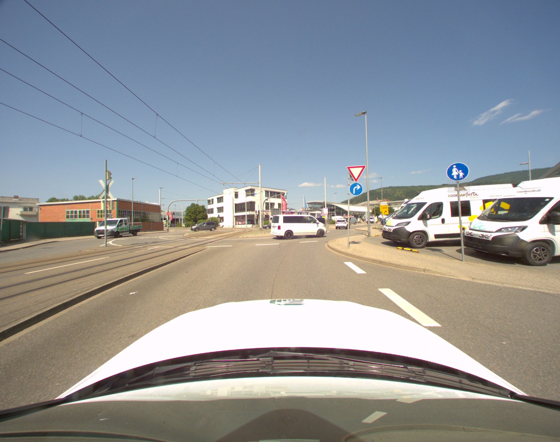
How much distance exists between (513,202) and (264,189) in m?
56.1

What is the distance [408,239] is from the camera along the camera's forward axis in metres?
9.19

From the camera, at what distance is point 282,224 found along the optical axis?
16.3 metres

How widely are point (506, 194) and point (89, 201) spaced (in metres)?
48.7

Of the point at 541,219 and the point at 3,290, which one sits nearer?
the point at 3,290

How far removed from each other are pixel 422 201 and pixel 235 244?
10.7 m

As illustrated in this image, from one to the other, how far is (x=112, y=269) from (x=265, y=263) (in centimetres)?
494

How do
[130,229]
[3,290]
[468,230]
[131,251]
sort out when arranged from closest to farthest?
1. [3,290]
2. [468,230]
3. [131,251]
4. [130,229]

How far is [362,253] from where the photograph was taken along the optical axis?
8586 millimetres

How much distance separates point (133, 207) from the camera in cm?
3890

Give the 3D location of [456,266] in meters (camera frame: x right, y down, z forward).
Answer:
(5.14, 1.37, 6.23)

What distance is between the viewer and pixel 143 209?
41656 mm

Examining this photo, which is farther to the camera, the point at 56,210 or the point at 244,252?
the point at 56,210

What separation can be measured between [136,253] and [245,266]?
6.57 meters

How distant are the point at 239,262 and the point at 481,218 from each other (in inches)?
356

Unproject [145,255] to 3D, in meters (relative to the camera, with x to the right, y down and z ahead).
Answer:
(-6.41, 1.64, 9.69)

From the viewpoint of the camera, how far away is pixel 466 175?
6.82m

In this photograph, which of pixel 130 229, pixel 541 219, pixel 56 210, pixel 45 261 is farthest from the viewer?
pixel 56 210

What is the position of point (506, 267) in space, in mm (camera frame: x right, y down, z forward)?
(6528, 1373, 6143)

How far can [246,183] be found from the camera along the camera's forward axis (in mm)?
31778

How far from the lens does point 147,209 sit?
4284 cm

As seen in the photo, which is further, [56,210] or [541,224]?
[56,210]

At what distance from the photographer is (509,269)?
19.1ft
